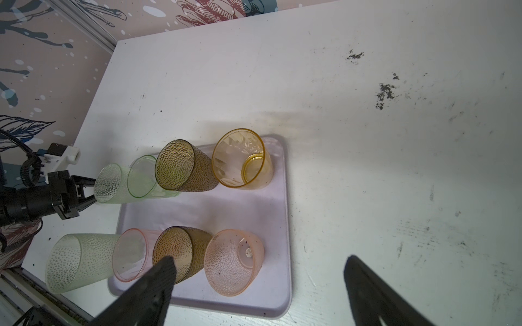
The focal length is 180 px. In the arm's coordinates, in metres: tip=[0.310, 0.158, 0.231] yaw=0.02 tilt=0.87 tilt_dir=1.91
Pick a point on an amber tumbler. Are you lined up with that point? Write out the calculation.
Amber tumbler: at (182, 242)
Spot straight below the gripper: (306, 240)
Error right in the picture ≈ -0.167 m
Error up in the picture ≈ 0.000 m
Picture right, in the arm's axes = (cos(yaw), sin(yaw)) = (cos(0.02), sin(0.02)) = (1.000, 0.020)
Picture up, in the arm's axes = (-sin(yaw), cos(yaw)) = (-0.020, 1.000)
Move = error right × picture right + error up × picture up = -0.167 × (1.000, 0.020) + 0.000 × (-0.020, 1.000) = (-0.167, -0.003) m
Target = tip + move = (0.310, 0.158) + (-0.167, -0.003) = (0.143, 0.155) m
Length of the move = √((-0.167)² + (-0.003)²) = 0.167 m
Lined up (within 0.02 m)? 0.167 ≥ 0.02, so no
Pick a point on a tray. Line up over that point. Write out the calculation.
Tray: at (254, 211)
Spot straight below the gripper: (306, 240)
Error right in the picture ≈ -0.085 m
Error up in the picture ≈ 0.045 m
Picture right, in the arm's axes = (cos(yaw), sin(yaw)) = (cos(0.02), sin(0.02)) = (1.000, 0.020)
Picture up, in the arm's axes = (-sin(yaw), cos(yaw)) = (-0.020, 1.000)
Move = error right × picture right + error up × picture up = -0.085 × (1.000, 0.020) + 0.045 × (-0.020, 1.000) = (-0.086, 0.043) m
Target = tip + move = (0.310, 0.158) + (-0.086, 0.043) = (0.224, 0.201) m
Length of the move = √((-0.086)² + 0.043²) = 0.096 m
Lined up to begin with (within 0.02 m)? 0.096 ≥ 0.02, so no
